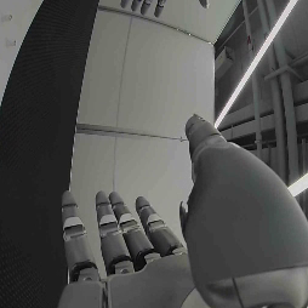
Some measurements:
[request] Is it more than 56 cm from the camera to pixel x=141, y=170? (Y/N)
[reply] Y.
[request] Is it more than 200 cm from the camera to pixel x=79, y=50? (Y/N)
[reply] N.
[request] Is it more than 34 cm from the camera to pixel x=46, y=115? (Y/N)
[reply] Y.
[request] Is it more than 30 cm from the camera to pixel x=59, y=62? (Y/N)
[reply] Y.
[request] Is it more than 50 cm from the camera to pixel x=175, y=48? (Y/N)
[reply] Y.
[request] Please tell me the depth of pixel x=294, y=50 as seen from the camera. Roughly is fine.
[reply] 77 in.
